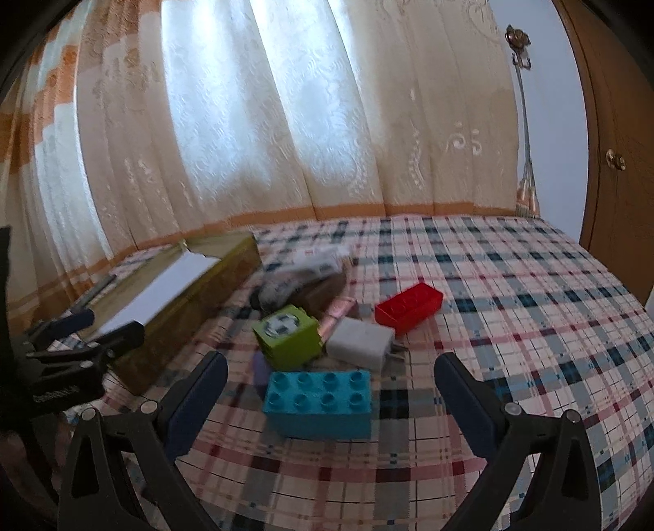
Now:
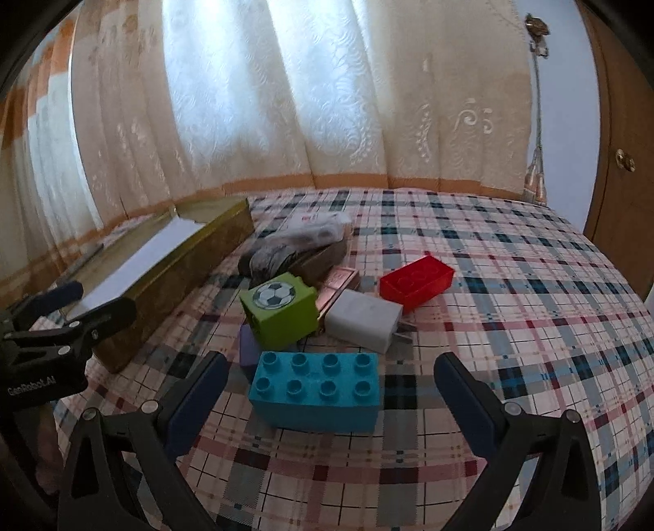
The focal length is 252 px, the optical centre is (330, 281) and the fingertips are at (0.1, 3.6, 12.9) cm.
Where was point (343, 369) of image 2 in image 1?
[340, 384]
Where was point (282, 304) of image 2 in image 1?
[289, 333]
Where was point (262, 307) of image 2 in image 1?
[272, 336]
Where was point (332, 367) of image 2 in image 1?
[331, 383]
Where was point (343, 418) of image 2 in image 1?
[342, 425]
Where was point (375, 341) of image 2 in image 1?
[371, 361]
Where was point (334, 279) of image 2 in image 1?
[334, 308]
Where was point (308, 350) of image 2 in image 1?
[312, 371]
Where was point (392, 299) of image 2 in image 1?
[386, 324]
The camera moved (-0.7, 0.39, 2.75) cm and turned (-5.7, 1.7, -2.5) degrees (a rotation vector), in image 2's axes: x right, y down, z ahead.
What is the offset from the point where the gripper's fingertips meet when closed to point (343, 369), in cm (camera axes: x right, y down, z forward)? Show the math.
Match in image 1: (340, 384)
Lens distortion: small
With the camera's turn undone = (340, 384) rotated by (5.7, -1.7, 2.5) degrees = (328, 356)
Disparity in x = 328 - 343 = -15 px
Pixels from centre = 328 - 330 = -2 px
Depth = (focal length · move right - pixels from centre · move ahead) / disparity = (252 · (-0.7) - (-2) · 2.75) / (-15) = (-176.4 - (-5.5)) / (-15) = -170.9 / (-15) = 11.4 cm
Right of the camera ≈ 0.6 cm
Down from the camera ≈ 4.1 cm
Offset = (right, down, depth) - fingertips = (0.6, 4.1, 11.4) - (0.1, 3.6, 12.9) = (0.5, 0.5, -1.5) cm
Would closing now pinch that exact spot? yes
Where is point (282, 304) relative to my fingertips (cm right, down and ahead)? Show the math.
Match in image 1: (289, 333)
Lens distortion: small
With the camera's turn undone = (289, 333) rotated by (5.7, -1.7, 2.5) degrees = (280, 306)
Disparity in x = 280 - 282 = -2 px, too small to triangulate
Depth ≈ 14.4 cm
Right of the camera = (x - centre x) · depth / focal length = (282 - 330) · 14.4 / 252 = -2.7 cm
Down from the camera = (y - centre y) · depth / focal length = (304 - 281) · 14.4 / 252 = 1.3 cm
Offset = (right, down, depth) - fingertips = (-2.7, 1.3, 14.4) - (0.1, 3.6, 12.9) = (-2.8, -2.3, 1.5) cm
Would closing now pinch that exact spot? no
